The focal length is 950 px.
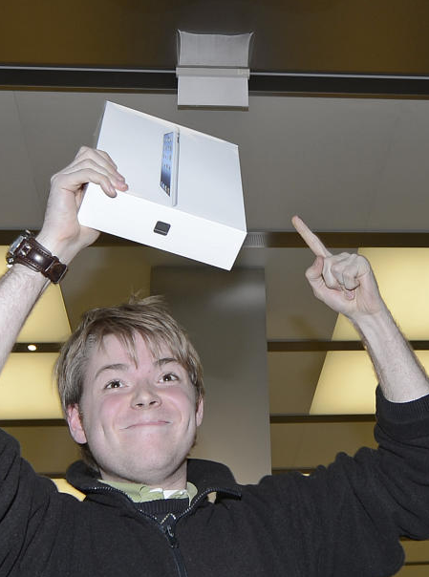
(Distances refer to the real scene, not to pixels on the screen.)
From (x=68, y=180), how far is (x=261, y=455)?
8.04 feet

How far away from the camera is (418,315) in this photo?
4699mm

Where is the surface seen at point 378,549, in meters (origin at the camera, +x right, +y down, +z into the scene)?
(0.23, 0.36, 1.33)

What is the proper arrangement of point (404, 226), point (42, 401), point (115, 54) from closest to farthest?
1. point (115, 54)
2. point (404, 226)
3. point (42, 401)

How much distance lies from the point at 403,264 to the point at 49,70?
1.99 m

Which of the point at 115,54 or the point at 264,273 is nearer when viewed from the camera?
the point at 115,54

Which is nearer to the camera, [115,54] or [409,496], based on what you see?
[409,496]

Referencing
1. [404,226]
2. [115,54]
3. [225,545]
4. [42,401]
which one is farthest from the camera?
[42,401]

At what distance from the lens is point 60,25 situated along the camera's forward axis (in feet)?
8.58

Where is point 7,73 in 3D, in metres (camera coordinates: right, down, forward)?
(-0.63, -0.66, 2.88)

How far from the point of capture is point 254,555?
1.22 metres

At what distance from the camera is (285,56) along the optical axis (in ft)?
9.19

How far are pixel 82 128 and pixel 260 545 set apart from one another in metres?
2.20

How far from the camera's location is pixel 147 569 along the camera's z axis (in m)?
1.15

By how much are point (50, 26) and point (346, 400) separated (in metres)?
3.58

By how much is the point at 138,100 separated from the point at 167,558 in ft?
7.09

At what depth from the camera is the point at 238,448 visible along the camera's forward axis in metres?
3.49

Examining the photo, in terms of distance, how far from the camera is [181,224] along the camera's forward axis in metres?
1.24

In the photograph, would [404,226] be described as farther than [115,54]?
Yes

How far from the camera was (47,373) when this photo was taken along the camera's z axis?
5.06 m

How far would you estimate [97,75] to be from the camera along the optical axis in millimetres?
2903

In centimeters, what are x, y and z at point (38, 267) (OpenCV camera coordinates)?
(-21, -3, 115)

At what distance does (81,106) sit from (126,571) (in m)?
2.19
